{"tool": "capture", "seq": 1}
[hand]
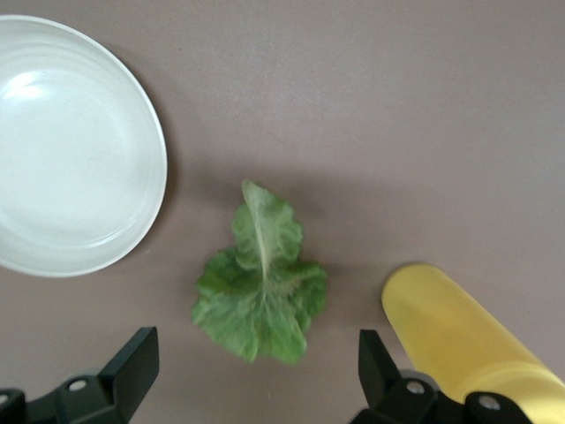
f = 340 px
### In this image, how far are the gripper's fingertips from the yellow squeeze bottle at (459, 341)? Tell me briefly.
My estimate: 12.5 cm.

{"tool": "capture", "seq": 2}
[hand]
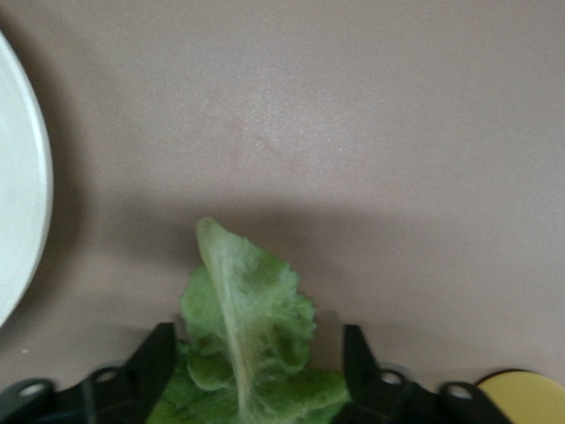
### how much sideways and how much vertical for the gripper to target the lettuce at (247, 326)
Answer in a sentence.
Slide 0.5 cm left and 1.3 cm up.

